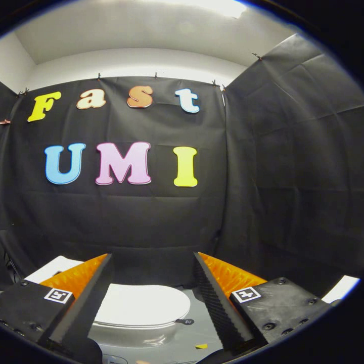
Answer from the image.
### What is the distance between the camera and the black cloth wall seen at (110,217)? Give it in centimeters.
91.1

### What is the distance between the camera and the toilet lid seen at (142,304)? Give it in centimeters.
50.1

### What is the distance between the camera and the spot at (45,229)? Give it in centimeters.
76.3

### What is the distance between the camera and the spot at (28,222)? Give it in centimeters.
72.3

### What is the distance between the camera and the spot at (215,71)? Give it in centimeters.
141.4

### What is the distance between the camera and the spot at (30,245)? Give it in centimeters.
69.9

